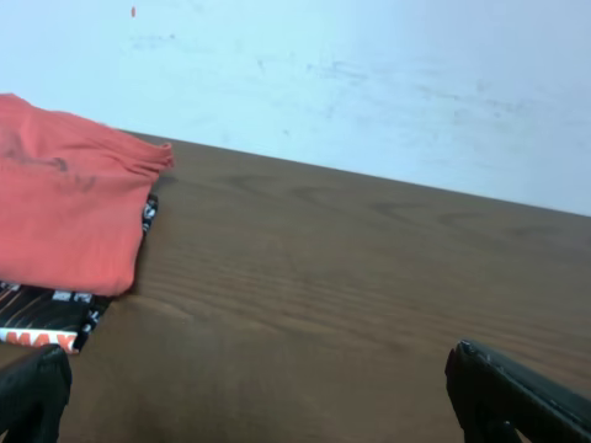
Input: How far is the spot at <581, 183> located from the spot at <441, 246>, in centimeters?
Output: 32.1
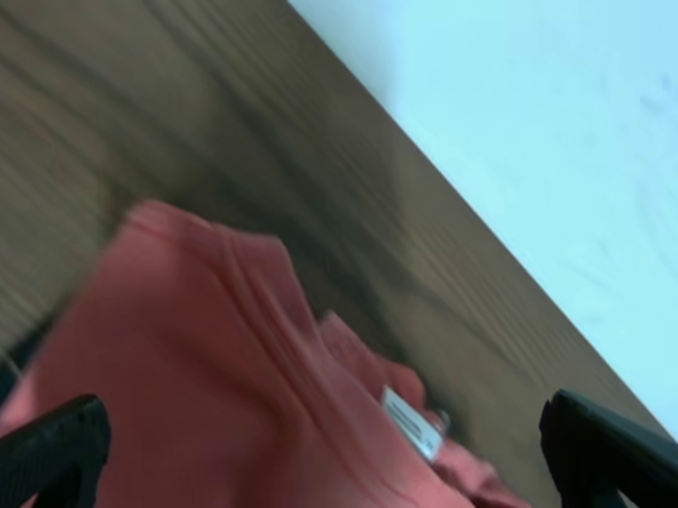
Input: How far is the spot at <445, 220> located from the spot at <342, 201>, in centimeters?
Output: 8.1
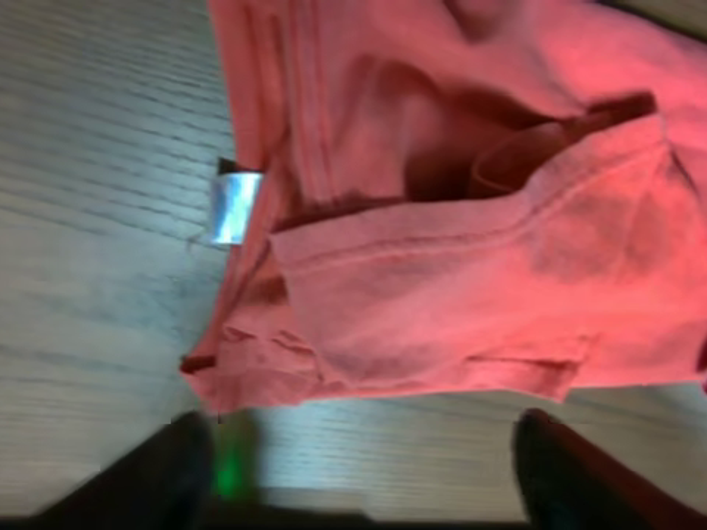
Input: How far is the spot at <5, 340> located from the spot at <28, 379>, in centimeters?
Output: 2.4
